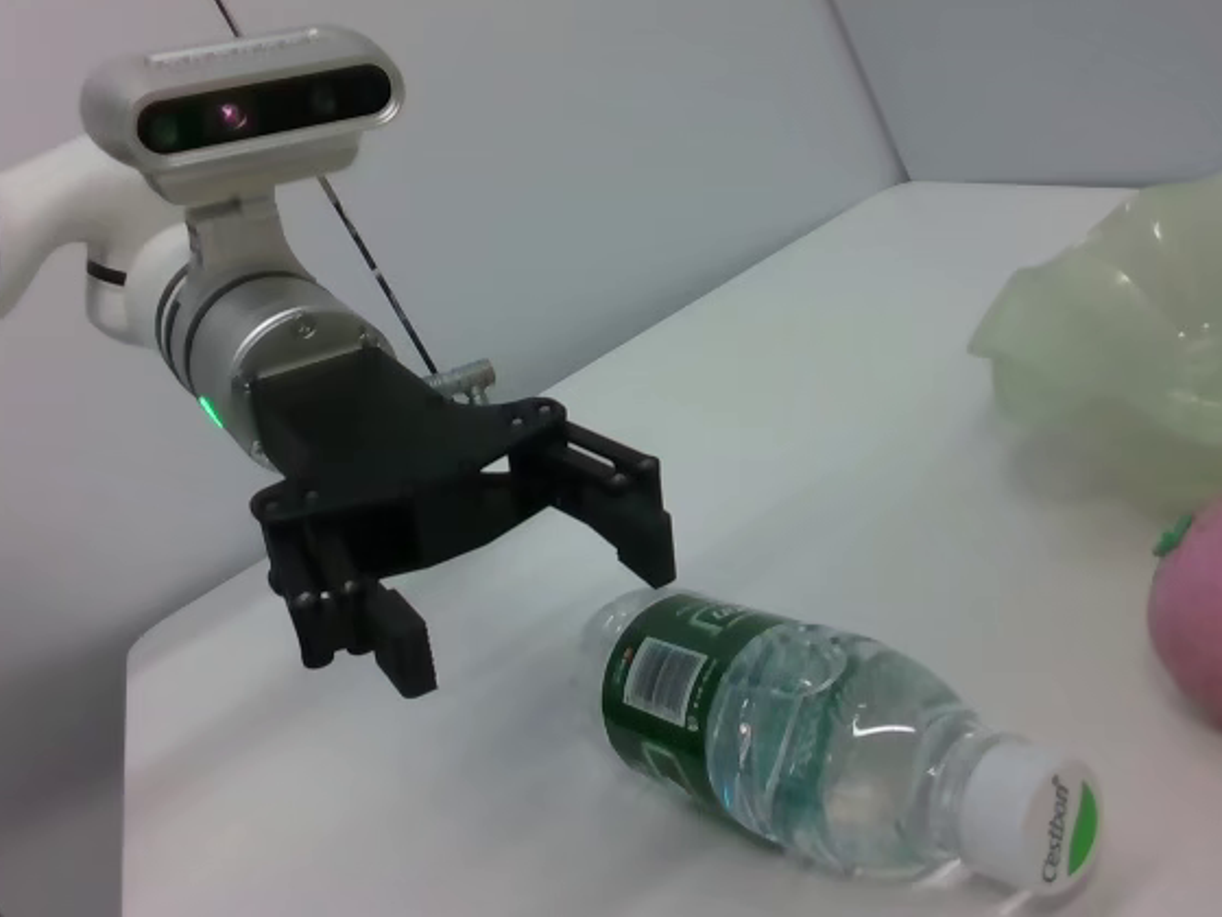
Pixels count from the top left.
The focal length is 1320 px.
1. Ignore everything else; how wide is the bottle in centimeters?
6.0 cm
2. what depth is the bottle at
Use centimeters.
34.2 cm
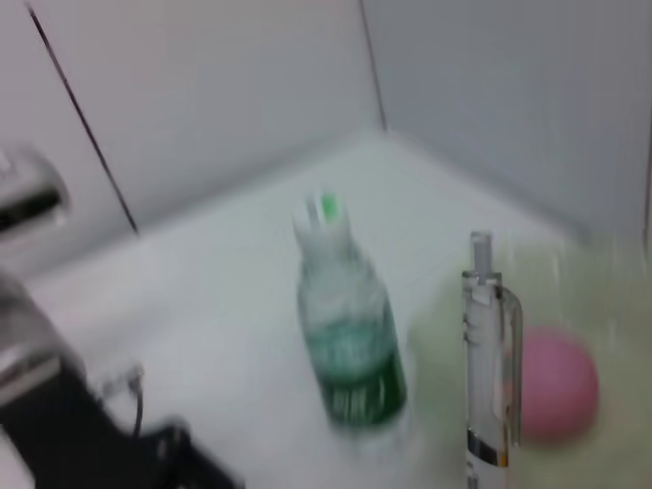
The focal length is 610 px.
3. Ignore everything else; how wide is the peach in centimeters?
4.8 cm
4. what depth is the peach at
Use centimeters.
37.8 cm
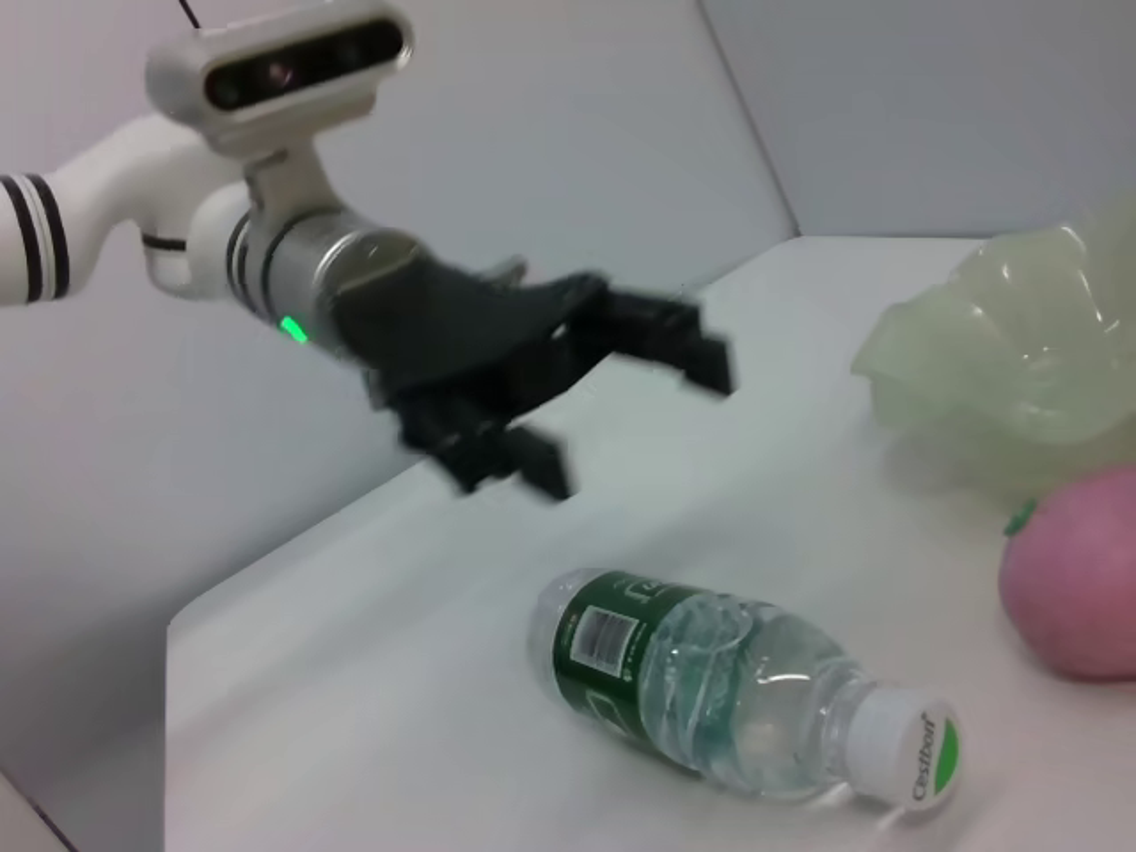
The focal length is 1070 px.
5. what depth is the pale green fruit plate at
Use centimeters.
52.3 cm
